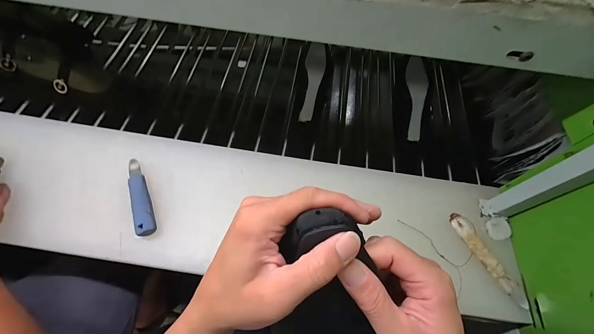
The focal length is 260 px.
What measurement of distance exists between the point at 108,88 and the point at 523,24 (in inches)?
30.80

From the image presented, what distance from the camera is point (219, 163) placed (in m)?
0.519

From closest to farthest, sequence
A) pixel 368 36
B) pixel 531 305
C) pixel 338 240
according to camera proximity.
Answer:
pixel 338 240 < pixel 368 36 < pixel 531 305

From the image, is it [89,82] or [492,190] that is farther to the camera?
[89,82]

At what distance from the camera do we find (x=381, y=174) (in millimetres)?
563

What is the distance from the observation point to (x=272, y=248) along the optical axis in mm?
185

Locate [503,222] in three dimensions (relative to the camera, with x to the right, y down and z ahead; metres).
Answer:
(0.382, 0.102, 0.483)

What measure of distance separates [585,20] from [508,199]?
290 mm

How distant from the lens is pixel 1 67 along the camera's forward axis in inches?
24.25

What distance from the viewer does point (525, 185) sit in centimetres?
43.4

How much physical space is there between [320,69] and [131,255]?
1.800 ft

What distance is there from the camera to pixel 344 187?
0.550 meters

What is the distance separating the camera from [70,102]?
61.6 centimetres

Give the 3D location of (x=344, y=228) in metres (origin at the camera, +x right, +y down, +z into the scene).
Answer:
(0.034, 0.044, 0.186)

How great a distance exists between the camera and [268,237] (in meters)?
0.182

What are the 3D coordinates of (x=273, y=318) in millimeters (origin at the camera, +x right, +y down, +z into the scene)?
(-15, 97, 167)

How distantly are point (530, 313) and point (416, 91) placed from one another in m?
0.471

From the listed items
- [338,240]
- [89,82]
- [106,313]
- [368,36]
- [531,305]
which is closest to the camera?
[338,240]

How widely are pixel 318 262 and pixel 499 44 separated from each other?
0.336m

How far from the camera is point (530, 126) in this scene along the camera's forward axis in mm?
501

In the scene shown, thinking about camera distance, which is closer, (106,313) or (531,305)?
(531,305)

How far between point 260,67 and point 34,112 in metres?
0.565

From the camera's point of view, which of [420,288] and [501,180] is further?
[501,180]
